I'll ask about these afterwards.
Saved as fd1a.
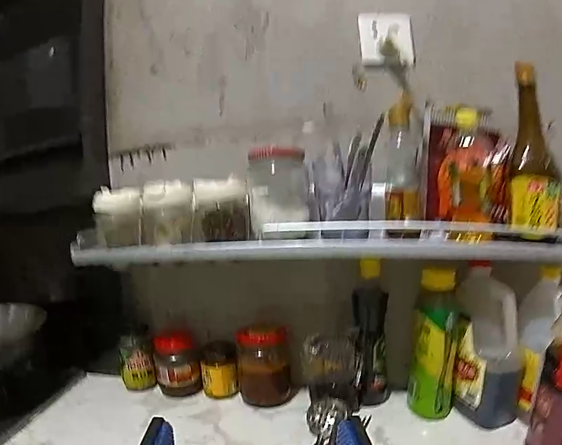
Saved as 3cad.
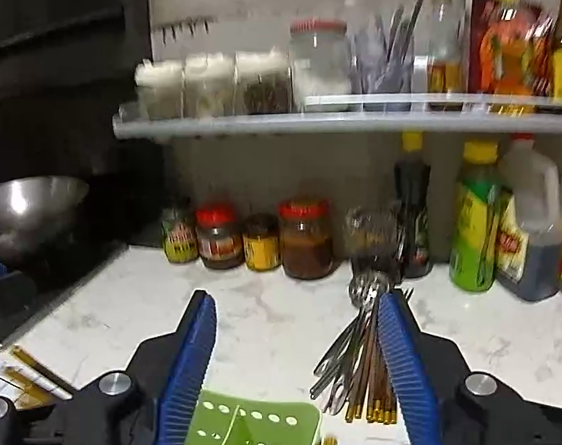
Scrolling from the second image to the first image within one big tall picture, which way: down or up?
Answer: up
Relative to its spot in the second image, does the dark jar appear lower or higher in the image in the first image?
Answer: lower
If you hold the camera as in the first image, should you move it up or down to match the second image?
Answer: down
